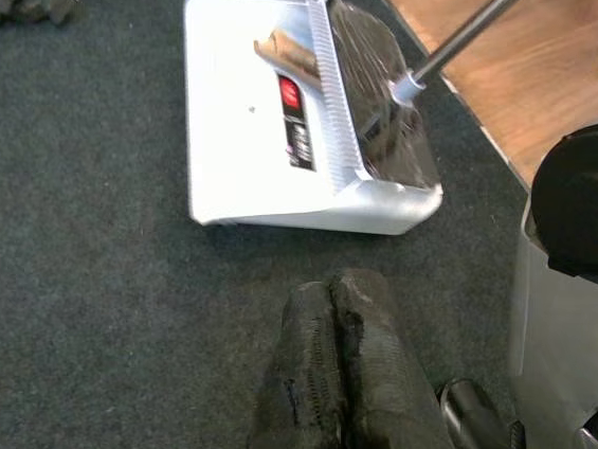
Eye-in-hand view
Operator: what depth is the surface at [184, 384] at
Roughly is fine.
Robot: 36 cm
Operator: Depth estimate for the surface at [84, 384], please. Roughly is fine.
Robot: 34 cm
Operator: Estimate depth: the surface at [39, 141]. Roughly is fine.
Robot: 41 cm
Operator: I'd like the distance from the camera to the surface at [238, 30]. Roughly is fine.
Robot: 47 cm
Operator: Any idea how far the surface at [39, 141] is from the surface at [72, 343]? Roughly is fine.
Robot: 20 cm
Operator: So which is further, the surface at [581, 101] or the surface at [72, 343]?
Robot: The surface at [581, 101]
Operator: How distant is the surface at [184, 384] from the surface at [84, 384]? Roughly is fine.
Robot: 8 cm
